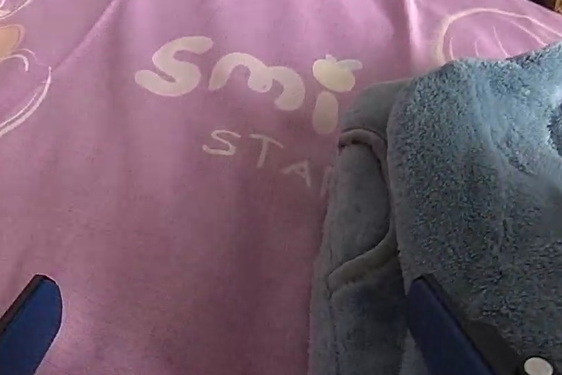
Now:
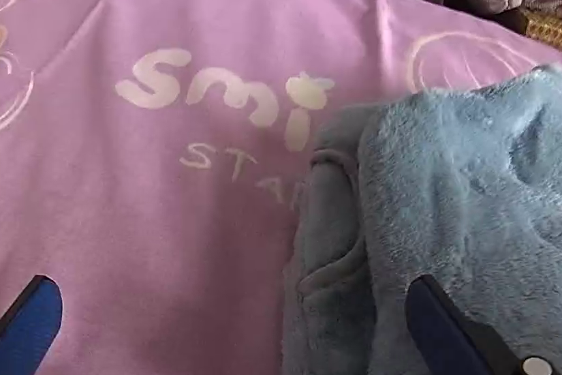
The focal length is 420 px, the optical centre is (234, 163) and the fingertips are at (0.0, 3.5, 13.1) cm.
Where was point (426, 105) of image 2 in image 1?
[457, 76]
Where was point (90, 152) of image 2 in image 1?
[108, 144]
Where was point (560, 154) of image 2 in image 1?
out of view
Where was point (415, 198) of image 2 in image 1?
[448, 181]
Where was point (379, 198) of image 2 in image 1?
[408, 182]
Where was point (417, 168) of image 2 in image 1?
[449, 146]
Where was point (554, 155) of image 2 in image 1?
out of view
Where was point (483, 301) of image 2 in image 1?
[523, 294]
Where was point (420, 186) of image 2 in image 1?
[453, 166]
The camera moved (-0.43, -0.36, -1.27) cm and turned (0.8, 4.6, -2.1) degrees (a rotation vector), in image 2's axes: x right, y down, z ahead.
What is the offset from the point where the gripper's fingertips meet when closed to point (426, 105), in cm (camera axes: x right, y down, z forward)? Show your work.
Same point in image 1: (457, 76)
Lens distortion: too large to triangulate
Depth: about 16.3 cm
Right of the camera: about 8.1 cm
Down from the camera: about -2.4 cm
From the fingertips = (right, down, depth) - fingertips = (8.1, -2.4, 16.3) - (0.0, 3.5, 13.1) = (8.1, -5.9, 3.2) cm
Would closing now pinch that exact spot? no
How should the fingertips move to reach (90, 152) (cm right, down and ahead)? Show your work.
Same point in image 1: (108, 144)
Lens distortion: too large to triangulate
Depth: about 23.7 cm
Right of the camera: about -8.5 cm
Down from the camera: about -0.6 cm
From the fingertips = (right, down, depth) - fingertips = (-8.5, -0.6, 23.7) - (0.0, 3.5, 13.1) = (-8.5, -4.1, 10.6) cm
Would closing now pinch that exact spot? no
